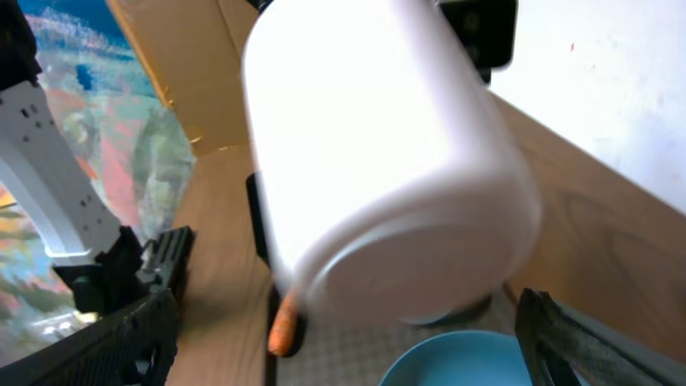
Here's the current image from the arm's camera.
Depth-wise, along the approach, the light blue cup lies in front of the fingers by 0.177 m.
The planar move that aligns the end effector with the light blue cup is 0.126 m to the right and 0.227 m down.
